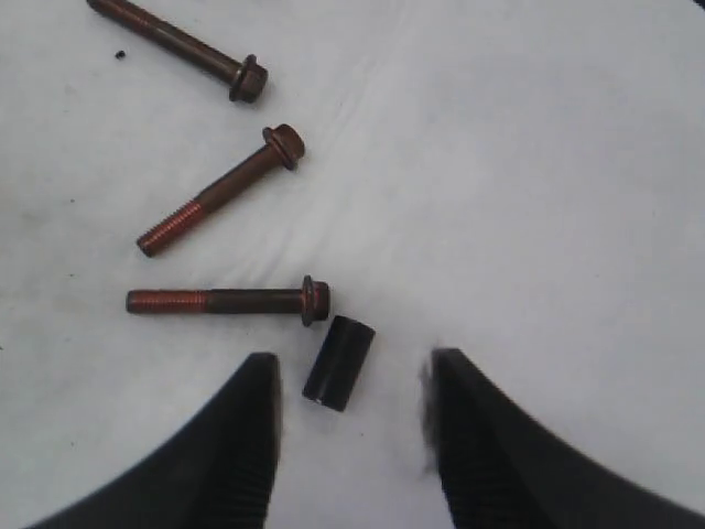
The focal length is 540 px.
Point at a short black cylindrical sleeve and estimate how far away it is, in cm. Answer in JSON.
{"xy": [338, 362], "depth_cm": 20.9}
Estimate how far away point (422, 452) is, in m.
0.226
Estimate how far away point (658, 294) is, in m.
0.273
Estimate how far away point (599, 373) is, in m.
0.256
